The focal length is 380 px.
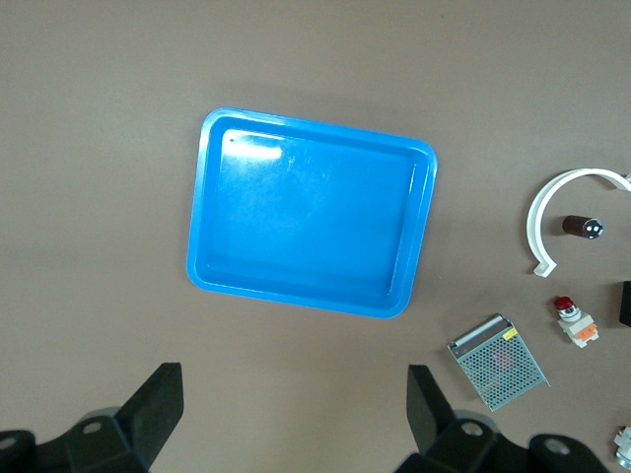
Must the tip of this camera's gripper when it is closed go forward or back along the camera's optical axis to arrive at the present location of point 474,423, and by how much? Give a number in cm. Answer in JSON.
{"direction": "back", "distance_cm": 5.9}

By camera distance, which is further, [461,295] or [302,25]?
[461,295]

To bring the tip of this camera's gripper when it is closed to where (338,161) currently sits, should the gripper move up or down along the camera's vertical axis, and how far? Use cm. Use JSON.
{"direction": "up", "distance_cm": 17.9}

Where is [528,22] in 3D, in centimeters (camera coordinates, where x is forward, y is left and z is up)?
(53.6, -29.7, 30.9)

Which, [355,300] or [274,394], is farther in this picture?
[274,394]

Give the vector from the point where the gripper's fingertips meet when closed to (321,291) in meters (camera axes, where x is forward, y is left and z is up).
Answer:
(0.426, -0.015, -0.015)

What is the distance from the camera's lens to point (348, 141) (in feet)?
1.773

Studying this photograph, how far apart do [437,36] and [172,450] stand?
0.774 meters

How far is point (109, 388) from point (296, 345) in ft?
1.033

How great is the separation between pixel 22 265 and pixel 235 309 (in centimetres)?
33.4

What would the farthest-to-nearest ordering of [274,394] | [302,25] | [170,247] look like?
[274,394], [170,247], [302,25]

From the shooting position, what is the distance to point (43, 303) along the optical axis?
0.595m

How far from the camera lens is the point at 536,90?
551mm

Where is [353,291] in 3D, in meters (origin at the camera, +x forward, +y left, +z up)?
(0.596, -0.054, -0.079)

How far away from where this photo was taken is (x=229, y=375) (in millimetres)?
619

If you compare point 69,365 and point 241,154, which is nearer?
point 241,154

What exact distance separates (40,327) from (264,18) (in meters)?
0.584

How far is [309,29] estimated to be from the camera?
0.534 m

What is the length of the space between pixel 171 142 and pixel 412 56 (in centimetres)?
37.0

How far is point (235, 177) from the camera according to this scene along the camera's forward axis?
566mm

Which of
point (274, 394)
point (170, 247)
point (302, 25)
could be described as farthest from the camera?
point (274, 394)

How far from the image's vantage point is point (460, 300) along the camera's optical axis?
0.603m

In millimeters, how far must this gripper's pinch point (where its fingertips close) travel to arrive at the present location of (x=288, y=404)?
510

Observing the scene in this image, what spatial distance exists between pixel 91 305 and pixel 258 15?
1.654 feet

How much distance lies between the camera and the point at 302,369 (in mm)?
619

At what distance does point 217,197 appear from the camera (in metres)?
0.570

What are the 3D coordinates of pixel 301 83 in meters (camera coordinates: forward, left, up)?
(0.546, 0.025, 0.226)
